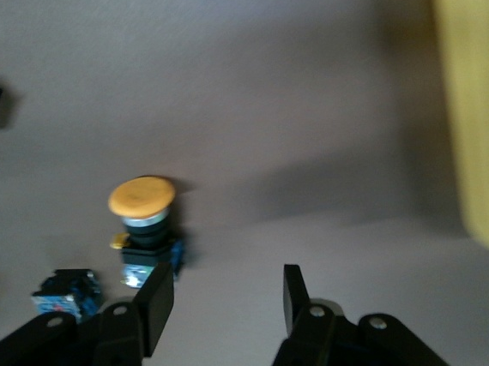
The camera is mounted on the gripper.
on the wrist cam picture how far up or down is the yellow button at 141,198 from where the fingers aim Up by 3.3 centimeters.
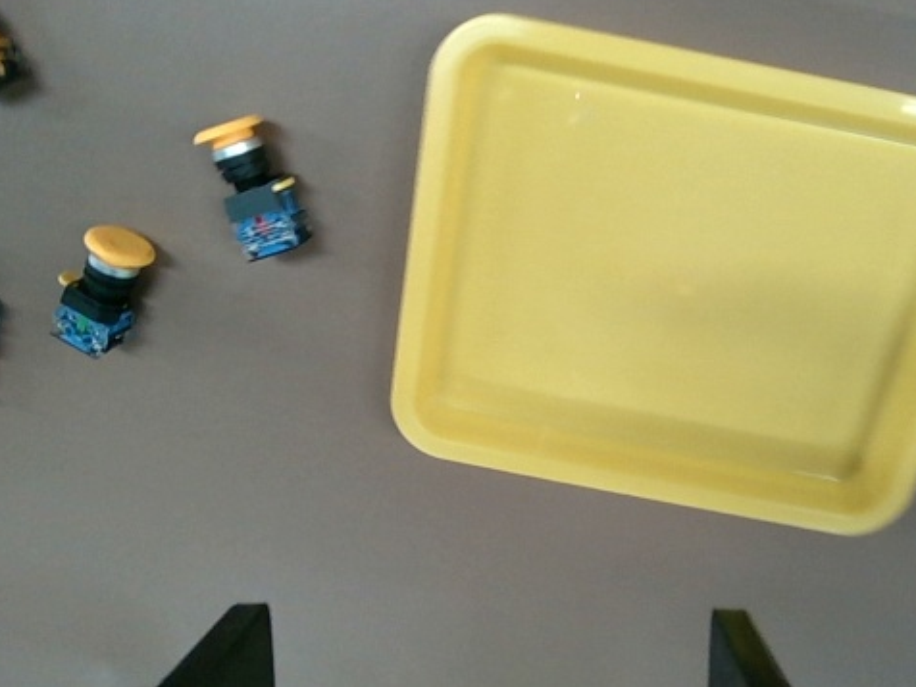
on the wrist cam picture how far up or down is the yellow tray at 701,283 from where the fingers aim Up by 6.9 centimeters.
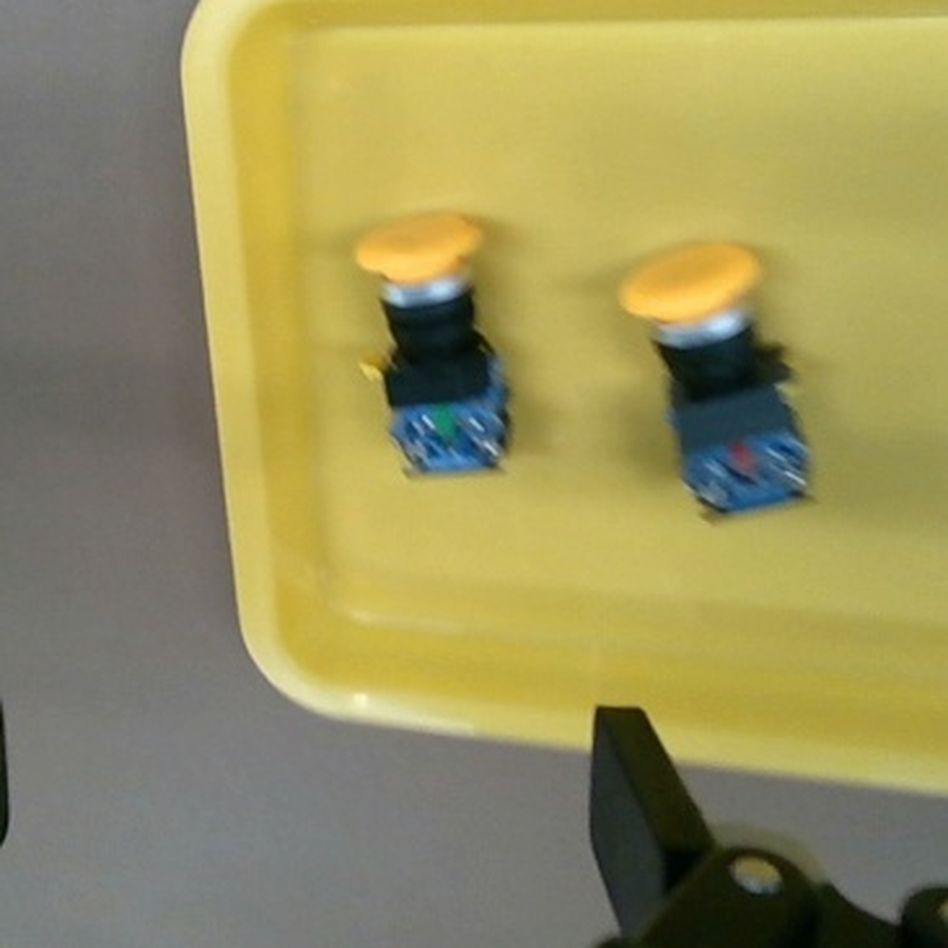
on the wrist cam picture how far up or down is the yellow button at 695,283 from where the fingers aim Up by 6.9 centimeters.
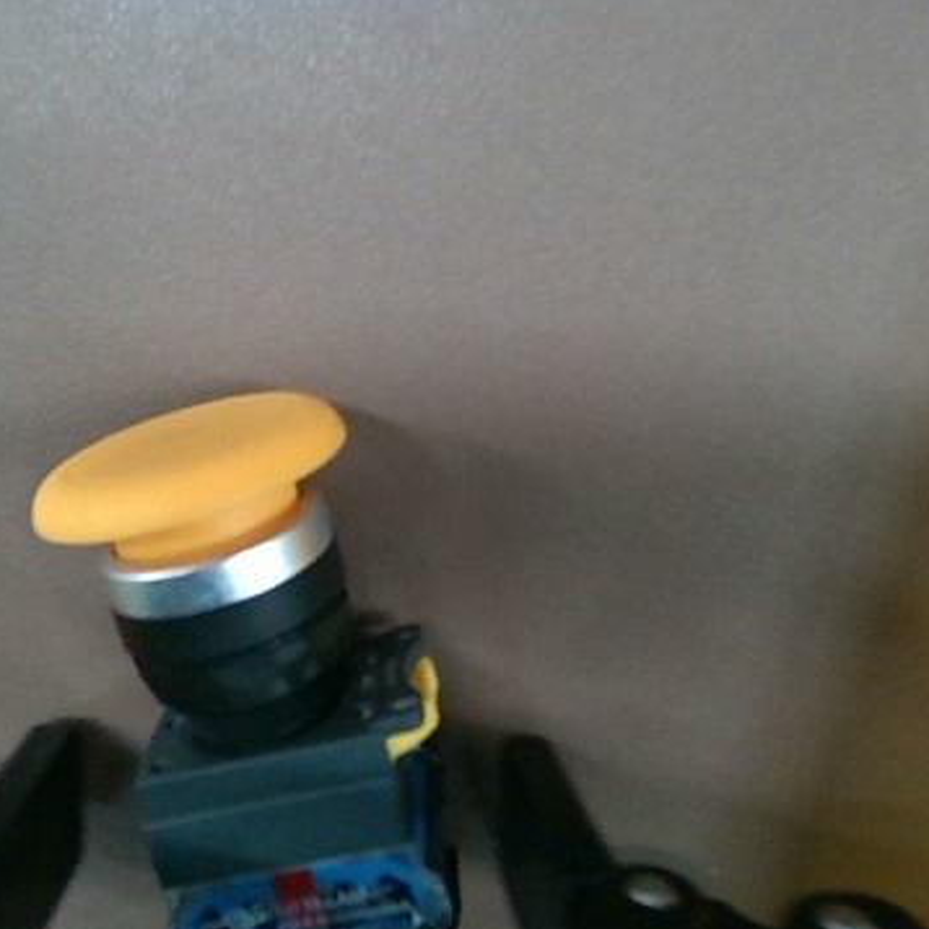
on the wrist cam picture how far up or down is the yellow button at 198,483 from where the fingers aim Up by 5.7 centimeters.
